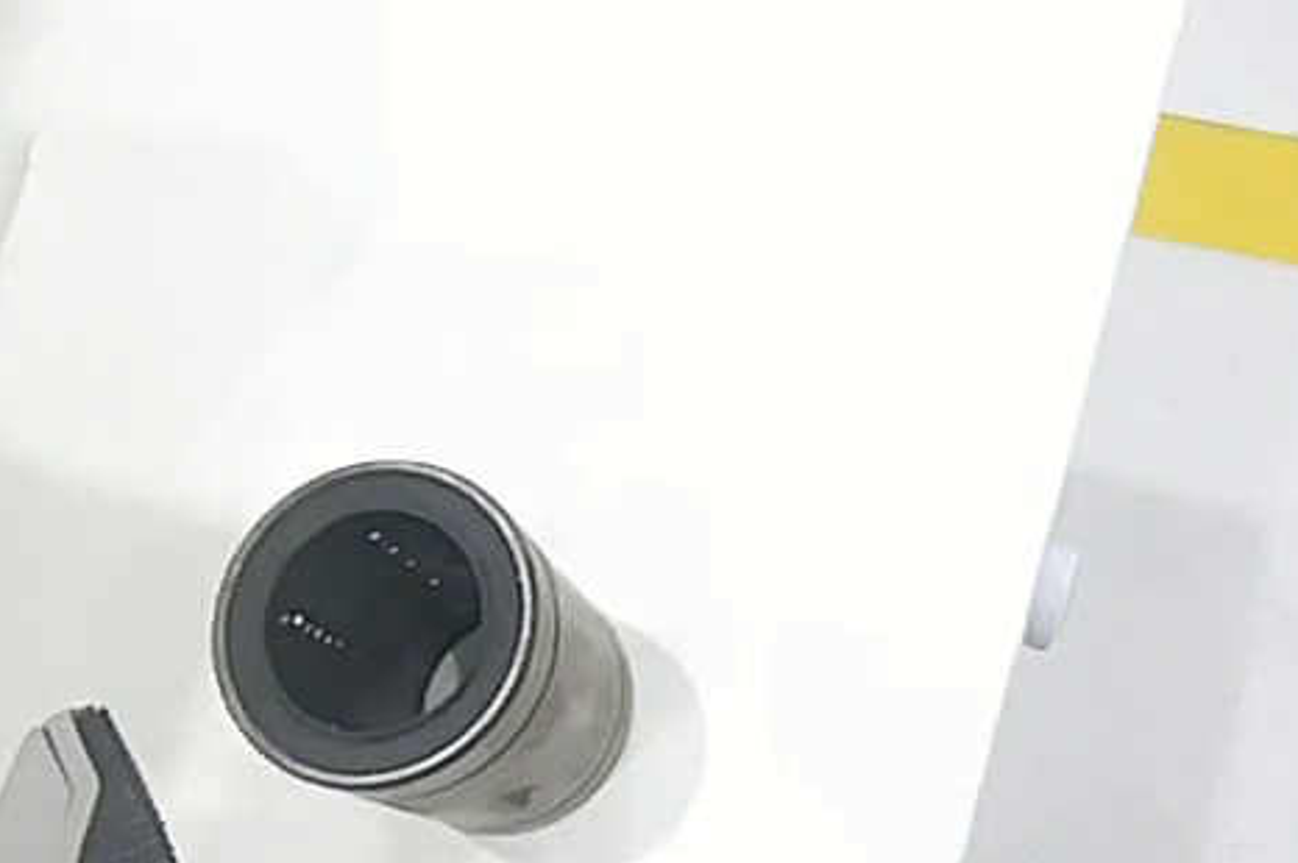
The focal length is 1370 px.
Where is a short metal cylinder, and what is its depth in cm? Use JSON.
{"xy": [410, 650], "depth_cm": 25.2}
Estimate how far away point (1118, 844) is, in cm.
86.4
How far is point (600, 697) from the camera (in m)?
0.246
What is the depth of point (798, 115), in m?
0.305
